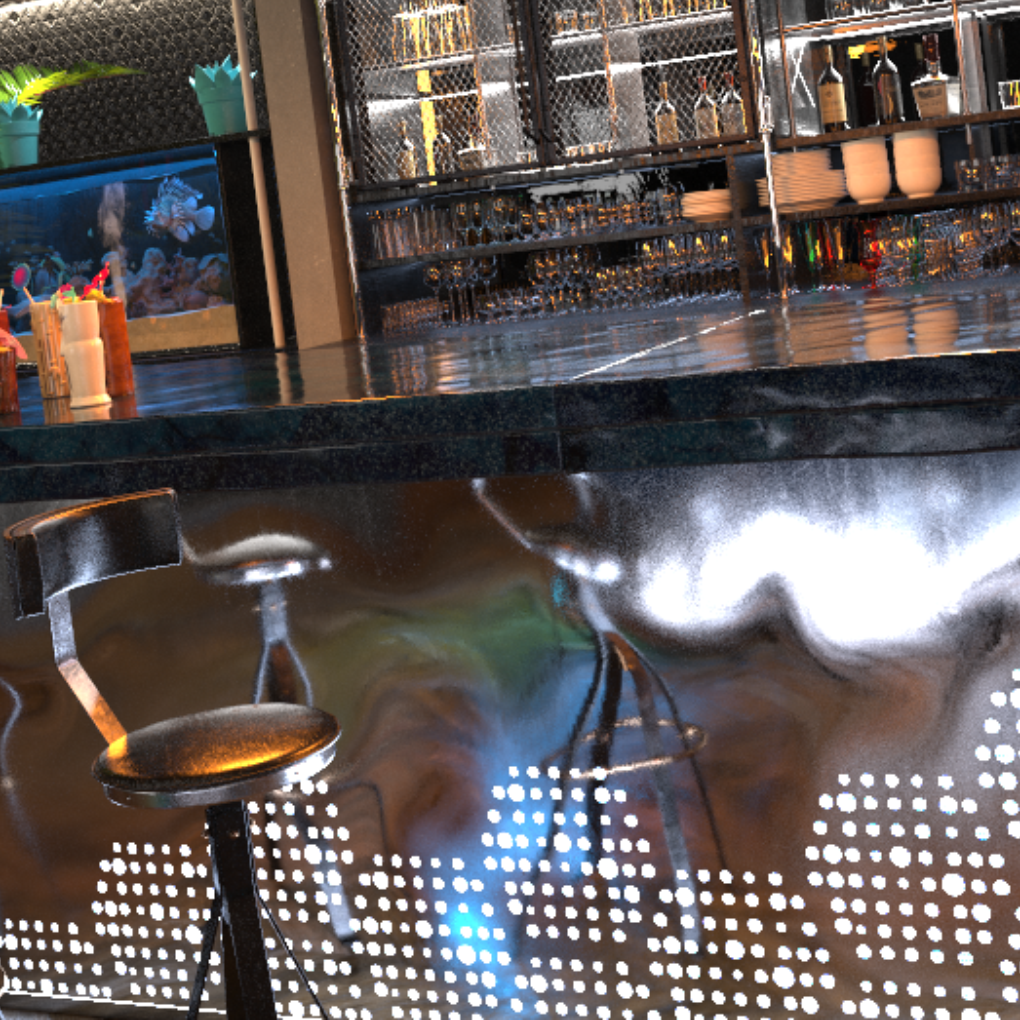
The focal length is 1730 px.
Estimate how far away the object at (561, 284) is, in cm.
617.7
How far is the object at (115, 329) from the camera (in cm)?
356.0
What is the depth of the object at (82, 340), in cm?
342.2
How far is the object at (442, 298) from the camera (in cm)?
620.5
